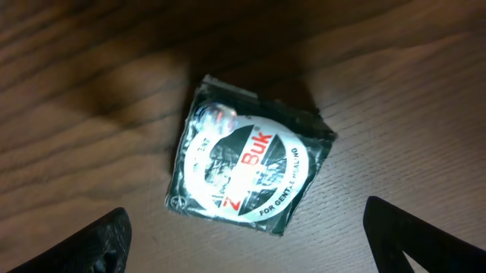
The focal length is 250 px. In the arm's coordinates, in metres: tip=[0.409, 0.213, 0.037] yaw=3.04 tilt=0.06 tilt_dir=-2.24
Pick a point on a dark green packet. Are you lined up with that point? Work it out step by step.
Dark green packet: pixel (255, 144)
Spot straight below the gripper: (239, 195)
Gap right in the image ≈ 0.008 m
Gap up in the image ≈ 0.025 m
Image right, in the arm's axes = (cos(yaw), sin(yaw)) = (cos(3.04), sin(3.04)) = (-0.995, 0.101)
Image up, in the arm's axes = (-sin(yaw), cos(yaw)) = (-0.101, -0.995)
Move = gap right × image right + gap up × image up = 0.008 × (-0.995, 0.101) + 0.025 × (-0.101, -0.995) = (-0.010, -0.024) m
New position = tip + move = (0.409, 0.213) + (-0.010, -0.024) = (0.399, 0.189) m
Length of the move = √((-0.010)² + (-0.024)²) = 0.026 m
Lined up (within 0.02 m)? 0.026 ≥ 0.02, so no
